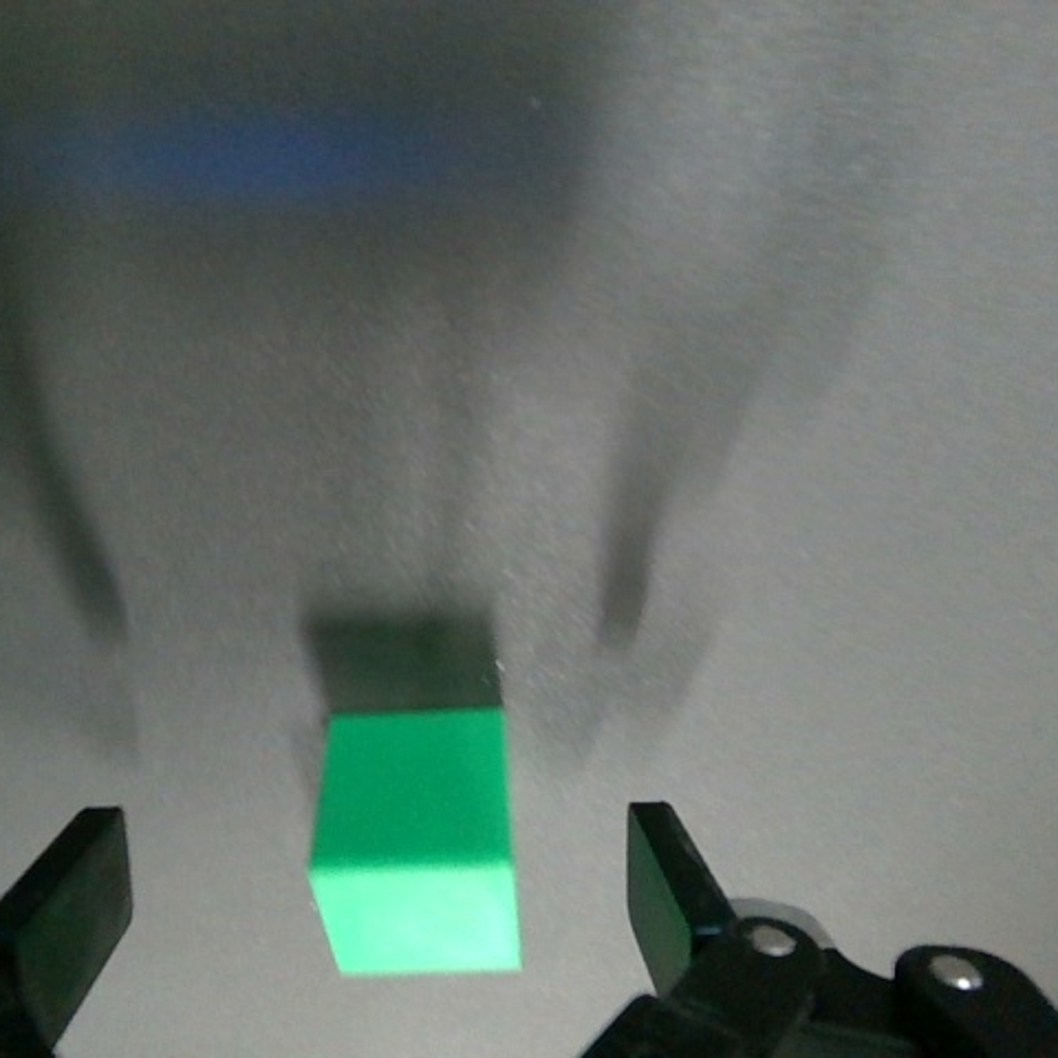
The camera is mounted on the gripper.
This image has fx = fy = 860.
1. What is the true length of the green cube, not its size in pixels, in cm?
4.7 centimetres
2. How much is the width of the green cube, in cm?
3.3 centimetres
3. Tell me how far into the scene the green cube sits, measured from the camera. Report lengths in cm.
13.9 centimetres
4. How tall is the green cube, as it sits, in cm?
3.4 centimetres
